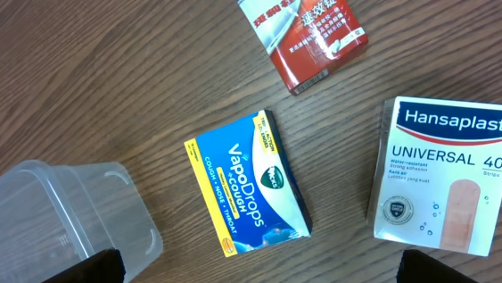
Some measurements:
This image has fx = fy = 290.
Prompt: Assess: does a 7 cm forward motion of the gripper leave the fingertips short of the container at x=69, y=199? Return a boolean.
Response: True

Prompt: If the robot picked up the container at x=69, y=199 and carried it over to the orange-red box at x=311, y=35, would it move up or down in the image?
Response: Up

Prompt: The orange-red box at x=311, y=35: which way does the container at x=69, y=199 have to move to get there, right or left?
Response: Right

